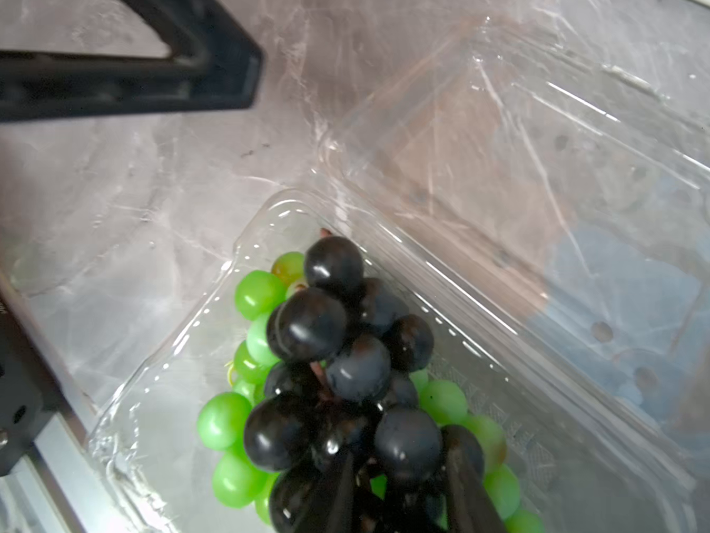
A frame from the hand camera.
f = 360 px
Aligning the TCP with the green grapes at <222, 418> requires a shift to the left.
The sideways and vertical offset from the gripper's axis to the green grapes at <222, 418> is 72 millimeters to the left and 27 millimeters down.
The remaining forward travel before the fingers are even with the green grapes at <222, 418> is 39 millimeters.
